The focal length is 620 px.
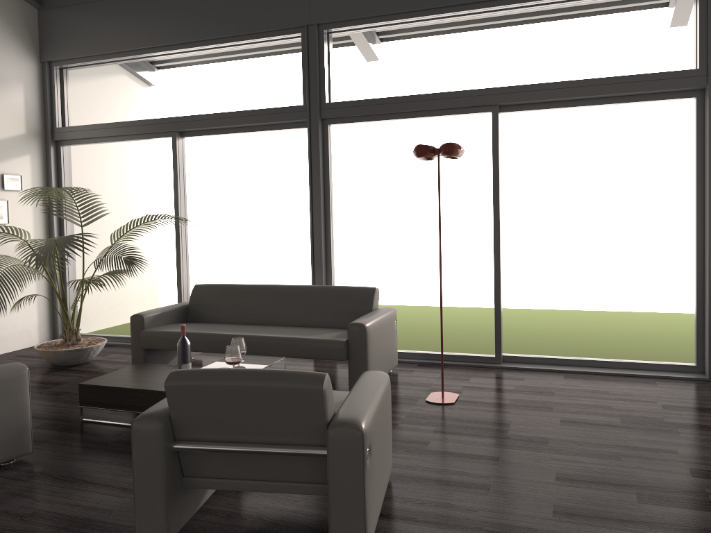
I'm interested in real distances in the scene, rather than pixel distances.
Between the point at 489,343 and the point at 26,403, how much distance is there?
422 cm

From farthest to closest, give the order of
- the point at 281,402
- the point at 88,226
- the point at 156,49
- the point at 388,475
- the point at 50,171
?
the point at 88,226 > the point at 50,171 > the point at 156,49 > the point at 388,475 > the point at 281,402

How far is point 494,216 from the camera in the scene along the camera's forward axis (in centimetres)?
522

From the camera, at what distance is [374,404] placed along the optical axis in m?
2.56

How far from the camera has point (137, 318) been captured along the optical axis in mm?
5112

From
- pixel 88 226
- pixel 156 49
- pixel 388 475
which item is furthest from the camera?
pixel 88 226

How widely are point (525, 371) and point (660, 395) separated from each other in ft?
3.44

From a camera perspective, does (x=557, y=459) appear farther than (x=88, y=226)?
No

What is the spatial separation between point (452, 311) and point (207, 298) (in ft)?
12.6

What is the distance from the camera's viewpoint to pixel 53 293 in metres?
6.83

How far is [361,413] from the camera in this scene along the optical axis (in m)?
2.39

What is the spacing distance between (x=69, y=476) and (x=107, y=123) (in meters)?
4.28

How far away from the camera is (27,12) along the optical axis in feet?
21.5

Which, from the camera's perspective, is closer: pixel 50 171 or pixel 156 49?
pixel 156 49

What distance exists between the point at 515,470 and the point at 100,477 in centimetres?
212

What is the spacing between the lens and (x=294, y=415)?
2.35m

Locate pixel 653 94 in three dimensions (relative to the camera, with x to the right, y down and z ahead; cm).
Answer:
(234, -117, 484)

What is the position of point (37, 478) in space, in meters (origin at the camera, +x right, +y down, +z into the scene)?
(-1.63, 1.21, 3.16)

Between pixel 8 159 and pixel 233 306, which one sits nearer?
pixel 233 306

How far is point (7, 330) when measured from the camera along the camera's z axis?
6.30m

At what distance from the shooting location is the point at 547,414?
3.97 meters

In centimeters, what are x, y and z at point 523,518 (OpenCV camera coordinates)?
(72, 118, 263)

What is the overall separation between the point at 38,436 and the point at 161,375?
2.66ft
